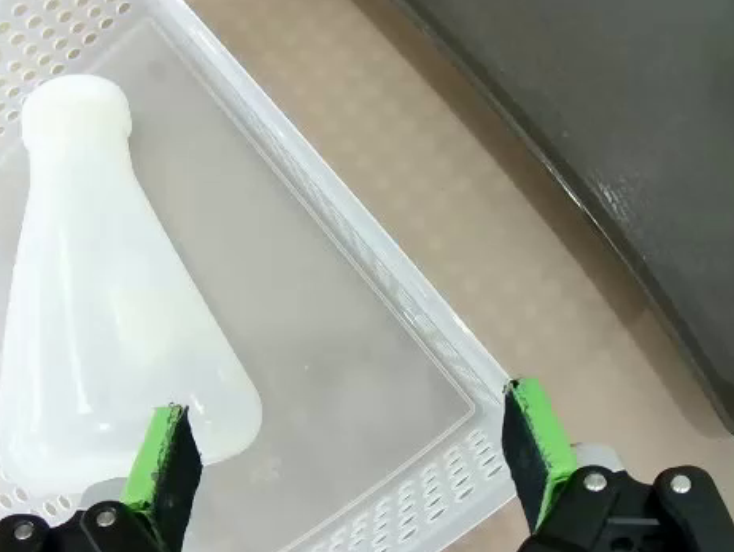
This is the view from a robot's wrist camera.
- lens-to-pixel (693, 244) distance: 9 inches
- lens-to-pixel (633, 519) distance: 4 inches
- lens-to-pixel (234, 361) distance: 8 inches
- lens-to-pixel (172, 201) distance: 10 inches
- lens-to-pixel (653, 471) distance: 9 inches
